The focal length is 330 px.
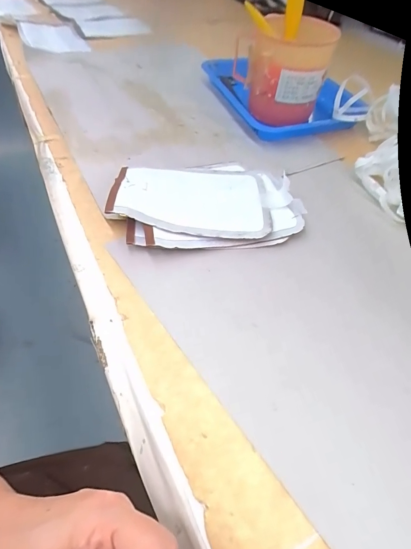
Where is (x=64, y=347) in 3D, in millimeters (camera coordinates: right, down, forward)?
(-752, 389, 1749)

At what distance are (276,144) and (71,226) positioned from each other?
347 millimetres

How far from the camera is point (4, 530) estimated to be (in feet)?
0.545

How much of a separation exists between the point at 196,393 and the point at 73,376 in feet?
5.659

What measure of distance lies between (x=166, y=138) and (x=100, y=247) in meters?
0.246

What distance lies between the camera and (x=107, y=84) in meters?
0.649

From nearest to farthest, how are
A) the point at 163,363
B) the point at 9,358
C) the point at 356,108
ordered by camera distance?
the point at 163,363 < the point at 356,108 < the point at 9,358

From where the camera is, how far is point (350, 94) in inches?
19.61

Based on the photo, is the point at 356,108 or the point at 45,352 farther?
the point at 45,352

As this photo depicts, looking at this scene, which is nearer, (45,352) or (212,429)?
(212,429)

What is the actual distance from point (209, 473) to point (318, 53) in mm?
538

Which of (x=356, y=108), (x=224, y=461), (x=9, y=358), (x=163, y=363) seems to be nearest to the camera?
(x=224, y=461)

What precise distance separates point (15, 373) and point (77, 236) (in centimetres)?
162.6

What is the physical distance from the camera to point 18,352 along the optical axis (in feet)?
5.504

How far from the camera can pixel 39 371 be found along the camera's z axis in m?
1.706

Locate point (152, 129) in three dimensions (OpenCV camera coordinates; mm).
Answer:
(-84, -230, 520)

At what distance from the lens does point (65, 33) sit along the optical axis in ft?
2.471

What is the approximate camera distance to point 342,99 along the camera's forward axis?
0.504 m

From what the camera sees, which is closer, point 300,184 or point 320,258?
point 320,258

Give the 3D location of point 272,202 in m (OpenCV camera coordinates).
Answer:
(0.082, -0.088, 0.403)

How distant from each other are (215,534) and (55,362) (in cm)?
175.0

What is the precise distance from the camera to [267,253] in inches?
14.07

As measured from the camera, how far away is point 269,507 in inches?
8.81
